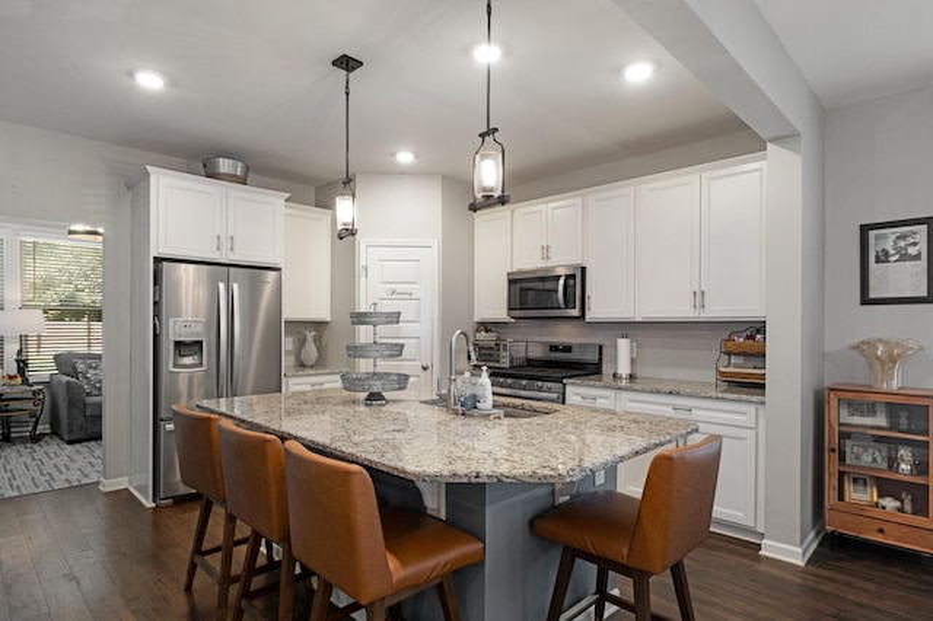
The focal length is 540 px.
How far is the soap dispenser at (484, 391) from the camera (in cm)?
242.2
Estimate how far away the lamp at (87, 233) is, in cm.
410.7
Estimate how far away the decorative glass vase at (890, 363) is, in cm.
293.9
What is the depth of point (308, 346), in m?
4.980
